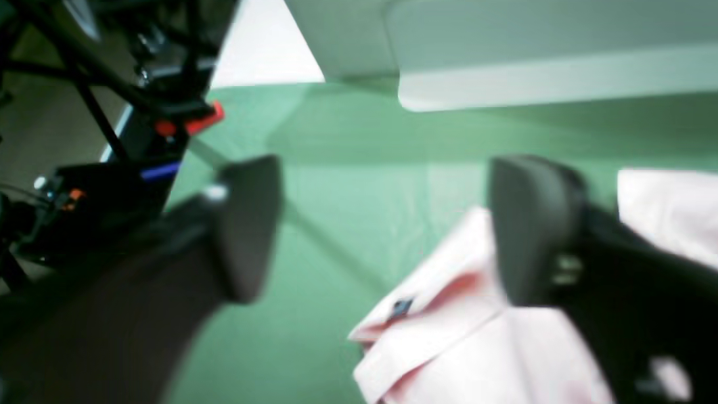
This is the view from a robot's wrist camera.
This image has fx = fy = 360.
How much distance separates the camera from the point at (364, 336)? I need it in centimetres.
Maybe 31.7 cm.
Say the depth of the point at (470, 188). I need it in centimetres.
It's 34.9 cm away.
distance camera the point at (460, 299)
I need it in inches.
11.8 in from the camera.
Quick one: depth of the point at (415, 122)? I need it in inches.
The depth is 16.1 in.
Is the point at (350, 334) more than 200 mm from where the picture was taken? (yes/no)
yes
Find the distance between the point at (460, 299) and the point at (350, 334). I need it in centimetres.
Approximately 10.3 cm.
